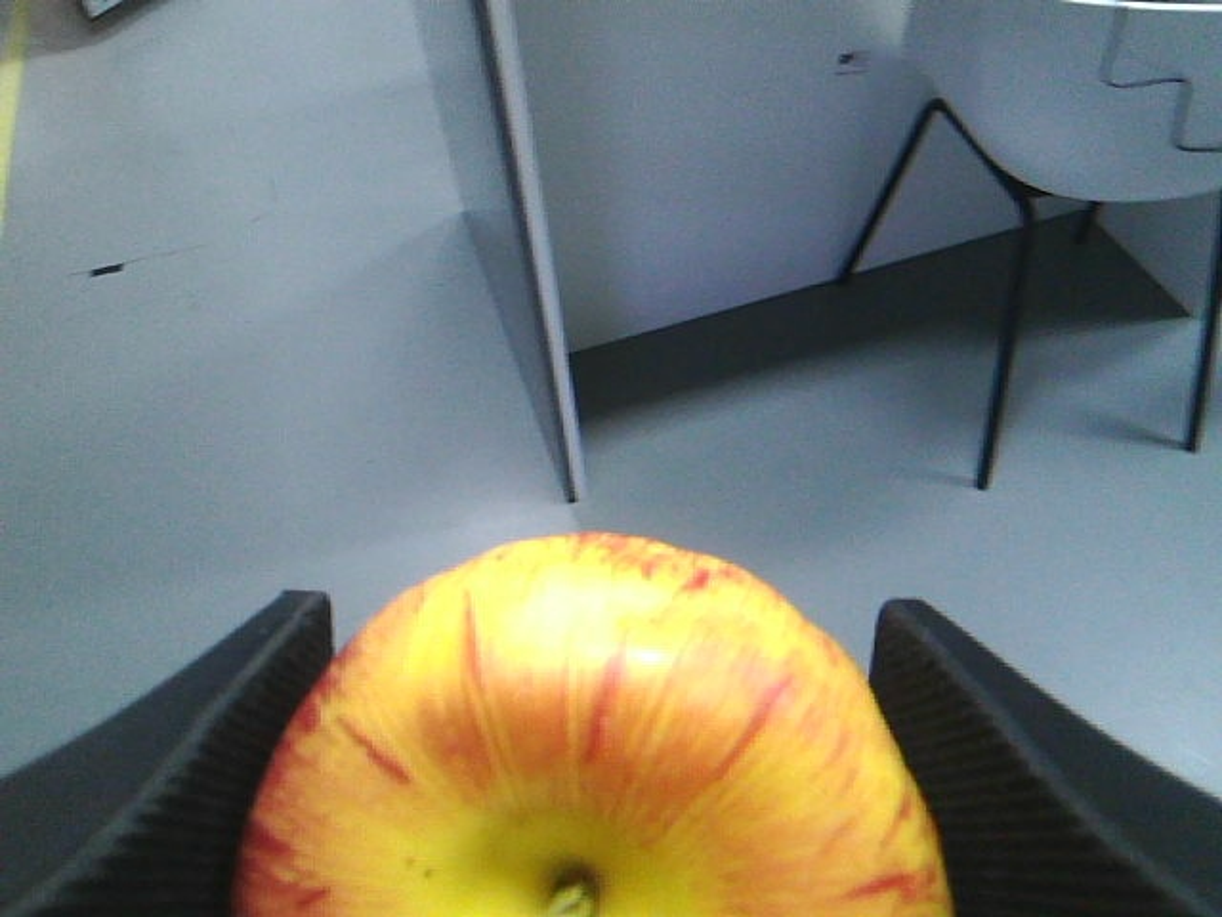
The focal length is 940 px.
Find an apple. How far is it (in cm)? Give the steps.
Position in the image: (587, 725)
Edges: (289, 725), (884, 725)
Span in the image = 884 - 289 = 595 px
Physical span ≈ 6.2 cm
Distance from the camera = focal length · physical span / span in the image = 940 · 6.2 / 595 = 9.8 cm
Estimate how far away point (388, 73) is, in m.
2.301
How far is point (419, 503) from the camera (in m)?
1.538
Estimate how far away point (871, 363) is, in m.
1.661
